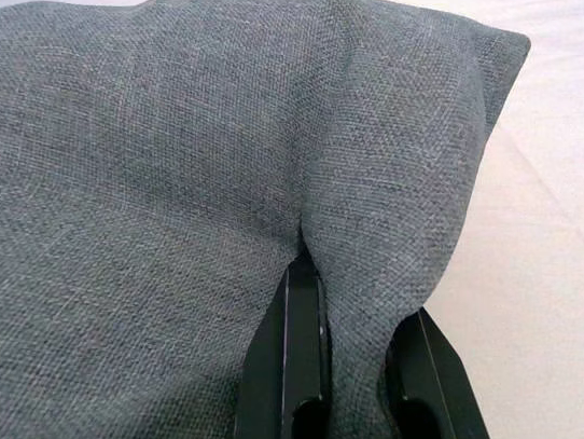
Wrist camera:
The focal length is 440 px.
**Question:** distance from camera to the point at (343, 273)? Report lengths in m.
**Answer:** 0.072 m

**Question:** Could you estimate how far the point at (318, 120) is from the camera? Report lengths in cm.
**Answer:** 9.7 cm

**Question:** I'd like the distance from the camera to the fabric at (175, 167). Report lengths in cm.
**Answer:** 10.1 cm

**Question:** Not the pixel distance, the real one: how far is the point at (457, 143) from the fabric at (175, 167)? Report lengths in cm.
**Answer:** 6.1 cm

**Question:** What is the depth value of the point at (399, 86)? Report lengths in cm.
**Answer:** 8.1 cm

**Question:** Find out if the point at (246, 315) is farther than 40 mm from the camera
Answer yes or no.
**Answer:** Yes

